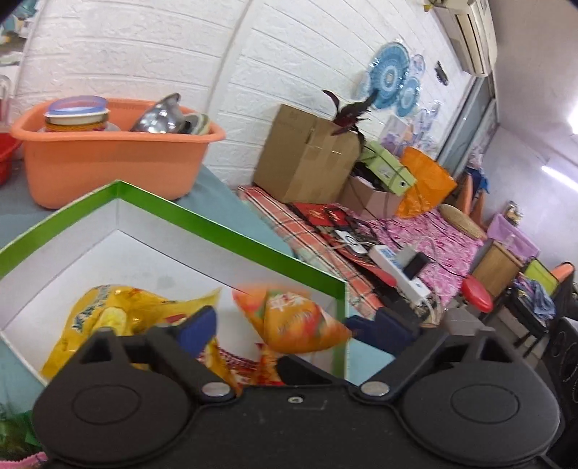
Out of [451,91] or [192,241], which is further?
[451,91]

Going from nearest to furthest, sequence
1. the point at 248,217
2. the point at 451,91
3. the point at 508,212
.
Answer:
the point at 248,217 → the point at 451,91 → the point at 508,212

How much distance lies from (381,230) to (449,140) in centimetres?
146.0

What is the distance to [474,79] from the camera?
139.4cm

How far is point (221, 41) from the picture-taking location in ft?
1.461

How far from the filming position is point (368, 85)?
2.744 ft

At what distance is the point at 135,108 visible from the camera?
1.361ft

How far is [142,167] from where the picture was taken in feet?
0.961

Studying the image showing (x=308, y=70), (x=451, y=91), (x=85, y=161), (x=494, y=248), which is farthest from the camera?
(x=494, y=248)

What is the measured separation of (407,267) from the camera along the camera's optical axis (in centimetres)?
62.1

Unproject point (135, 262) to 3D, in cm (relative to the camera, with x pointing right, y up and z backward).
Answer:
(-17.5, -1.6, -25.7)

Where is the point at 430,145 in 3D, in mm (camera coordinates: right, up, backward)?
(894, 687, -1554)

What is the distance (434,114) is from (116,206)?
166.5 centimetres

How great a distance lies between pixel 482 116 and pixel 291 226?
8.744ft

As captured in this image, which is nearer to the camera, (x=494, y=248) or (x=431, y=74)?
(x=431, y=74)

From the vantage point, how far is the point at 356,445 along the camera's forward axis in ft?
0.140

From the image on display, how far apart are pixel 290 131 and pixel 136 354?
2.230ft

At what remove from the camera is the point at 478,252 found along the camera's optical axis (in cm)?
214.2

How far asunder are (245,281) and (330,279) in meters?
0.089

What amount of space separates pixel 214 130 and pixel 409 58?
1002mm

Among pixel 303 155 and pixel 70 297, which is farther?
pixel 303 155

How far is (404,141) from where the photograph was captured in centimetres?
128.2

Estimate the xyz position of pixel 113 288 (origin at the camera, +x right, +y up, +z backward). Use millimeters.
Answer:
(-130, -29, -159)
